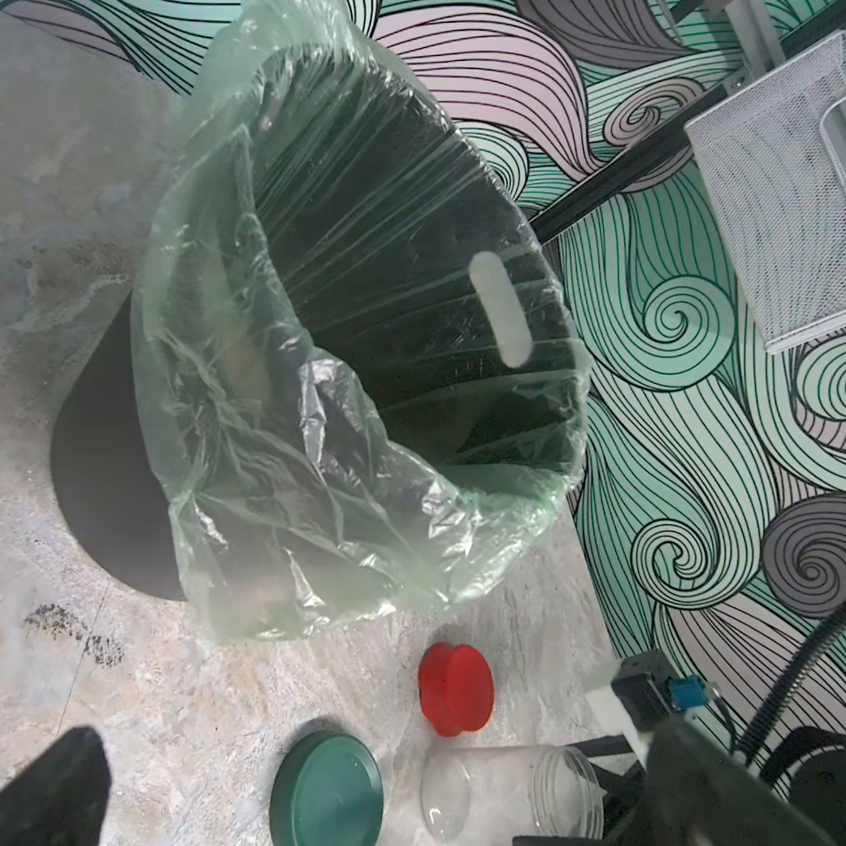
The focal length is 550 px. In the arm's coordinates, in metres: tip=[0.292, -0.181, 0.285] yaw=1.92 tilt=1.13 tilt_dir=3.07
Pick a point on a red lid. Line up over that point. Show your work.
Red lid: pixel (454, 670)
Going straight down, the gripper lands at: (20, 750)
Offset right in the picture ≈ 0.305 m
Offset up in the picture ≈ 0.057 m
Picture right, in the arm's axes = (cos(yaw), sin(yaw)) = (cos(1.92), sin(1.92)) = (-0.342, 0.940)
Picture up, in the arm's axes = (-sin(yaw), cos(yaw)) = (-0.940, -0.342)
Move = offset right * picture right + offset up * picture up = 0.305 * (-0.342, 0.940) + 0.057 * (-0.940, -0.342) = (-0.158, 0.267) m
New position = tip + move = (0.292, -0.181) + (-0.158, 0.267) = (0.134, 0.086) m
Distance to move = sqrt((-0.158)^2 + 0.267^2) = 0.310 m
Lined up to begin with (within 0.02 m)? 0.310 >= 0.02, so no
